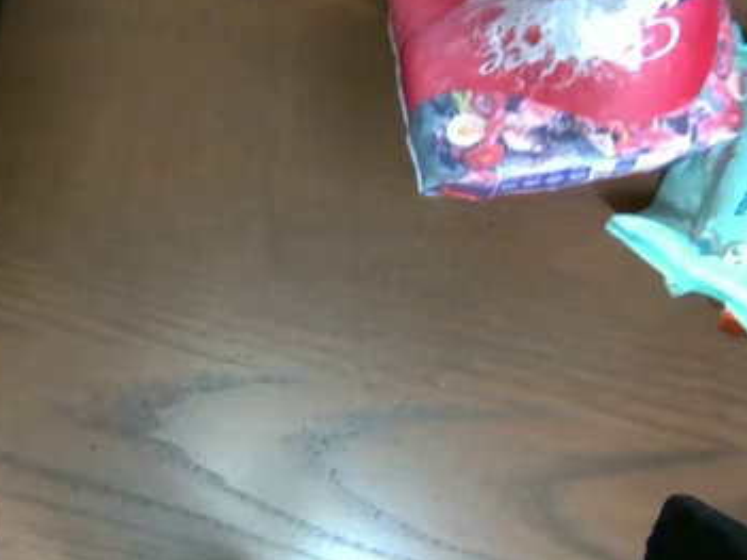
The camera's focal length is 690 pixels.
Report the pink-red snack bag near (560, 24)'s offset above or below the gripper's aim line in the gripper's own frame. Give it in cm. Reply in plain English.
In the eye-in-hand camera, the up/down gap between the gripper's aim and the pink-red snack bag is 4.7 cm up.
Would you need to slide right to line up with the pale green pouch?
yes
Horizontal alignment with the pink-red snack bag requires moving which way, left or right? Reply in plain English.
Relative to the end effector, the pink-red snack bag falls on the right.
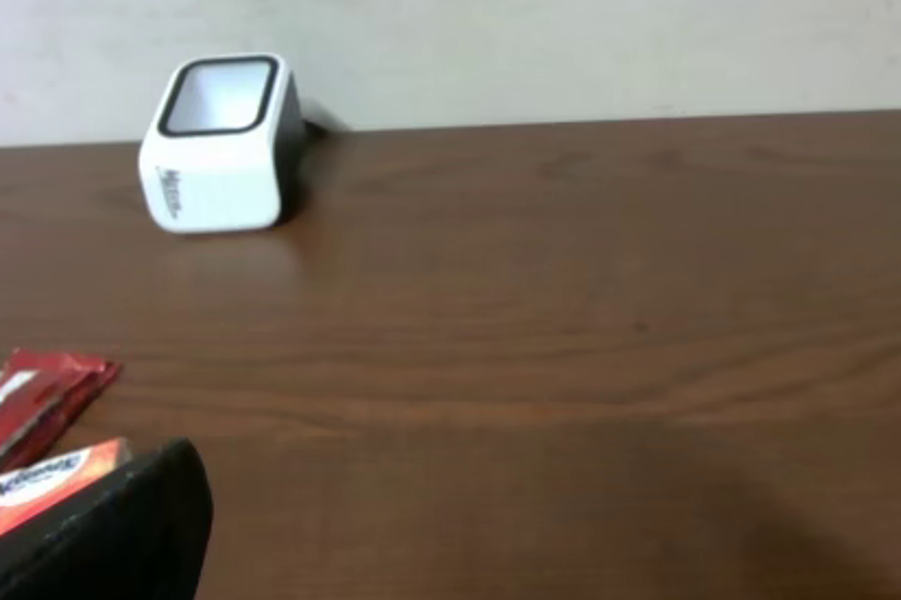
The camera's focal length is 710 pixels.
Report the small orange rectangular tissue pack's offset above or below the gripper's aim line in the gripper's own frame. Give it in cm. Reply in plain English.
In the eye-in-hand camera, the up/down gap between the gripper's aim and the small orange rectangular tissue pack is 12.7 cm down.
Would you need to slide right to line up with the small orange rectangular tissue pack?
no
